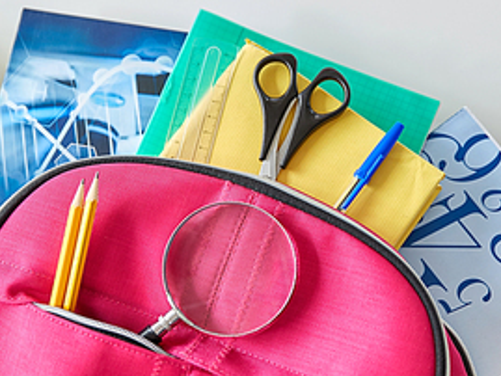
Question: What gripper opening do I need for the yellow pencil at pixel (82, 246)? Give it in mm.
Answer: Something like 6 mm.

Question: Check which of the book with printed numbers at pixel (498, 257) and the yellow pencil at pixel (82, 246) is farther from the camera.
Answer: It's the book with printed numbers.

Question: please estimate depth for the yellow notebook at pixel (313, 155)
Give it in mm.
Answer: About 464 mm.

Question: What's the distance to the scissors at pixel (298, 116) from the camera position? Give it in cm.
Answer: Maybe 46.1 cm.

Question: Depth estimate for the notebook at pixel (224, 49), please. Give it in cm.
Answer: It's roughly 50.3 cm from the lens.

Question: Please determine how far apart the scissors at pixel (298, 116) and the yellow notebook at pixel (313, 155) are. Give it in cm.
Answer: I'd say 2.5 cm.

